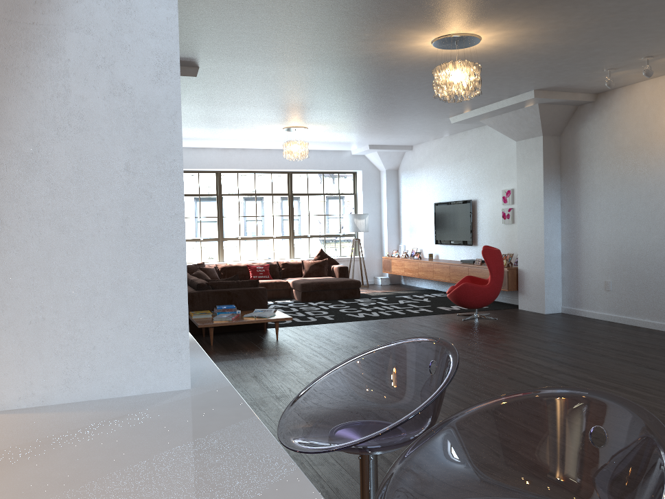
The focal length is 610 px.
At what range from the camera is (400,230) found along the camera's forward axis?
1357 centimetres

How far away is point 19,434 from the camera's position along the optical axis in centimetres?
147

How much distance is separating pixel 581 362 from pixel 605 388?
0.91m

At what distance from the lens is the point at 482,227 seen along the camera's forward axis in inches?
417

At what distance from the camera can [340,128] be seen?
408 inches

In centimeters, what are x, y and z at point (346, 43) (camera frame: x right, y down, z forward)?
(12, -187, 551)

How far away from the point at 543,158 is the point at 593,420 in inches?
317

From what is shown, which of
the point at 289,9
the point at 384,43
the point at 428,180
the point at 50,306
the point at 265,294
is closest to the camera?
the point at 50,306

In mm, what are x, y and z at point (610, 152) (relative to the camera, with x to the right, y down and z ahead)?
(3595, -1252, 7835)

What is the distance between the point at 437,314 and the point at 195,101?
4494 mm

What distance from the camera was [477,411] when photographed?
1.28 meters

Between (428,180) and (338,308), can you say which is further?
(428,180)

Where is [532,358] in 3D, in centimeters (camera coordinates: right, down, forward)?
(195, 106, 592)

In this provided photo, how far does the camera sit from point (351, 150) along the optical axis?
13411 millimetres

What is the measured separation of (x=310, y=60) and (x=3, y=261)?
484cm

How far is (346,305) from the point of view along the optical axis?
1011cm

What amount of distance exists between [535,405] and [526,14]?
438 cm

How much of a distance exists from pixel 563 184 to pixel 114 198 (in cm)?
799

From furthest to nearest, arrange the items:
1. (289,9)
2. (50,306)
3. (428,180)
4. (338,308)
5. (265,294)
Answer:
(428,180) → (338,308) → (265,294) → (289,9) → (50,306)

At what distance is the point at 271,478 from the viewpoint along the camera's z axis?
3.86 feet

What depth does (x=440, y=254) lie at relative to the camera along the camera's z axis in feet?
39.3

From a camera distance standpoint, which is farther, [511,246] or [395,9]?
[511,246]

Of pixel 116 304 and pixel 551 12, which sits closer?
pixel 116 304
